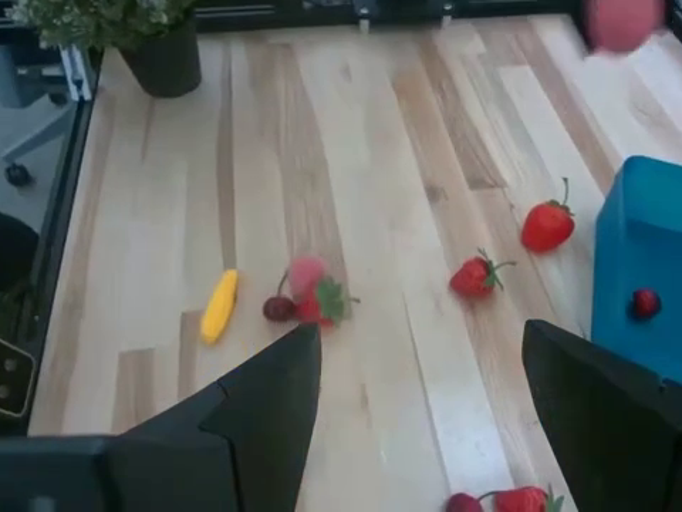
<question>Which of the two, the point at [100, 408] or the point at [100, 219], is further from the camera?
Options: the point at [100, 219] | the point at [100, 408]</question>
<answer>the point at [100, 219]</answer>
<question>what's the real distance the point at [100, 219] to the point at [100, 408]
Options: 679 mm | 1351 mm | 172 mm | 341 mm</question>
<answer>172 mm</answer>
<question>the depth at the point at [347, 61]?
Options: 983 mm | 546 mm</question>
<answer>546 mm</answer>
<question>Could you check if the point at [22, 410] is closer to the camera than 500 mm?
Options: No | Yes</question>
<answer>Yes</answer>
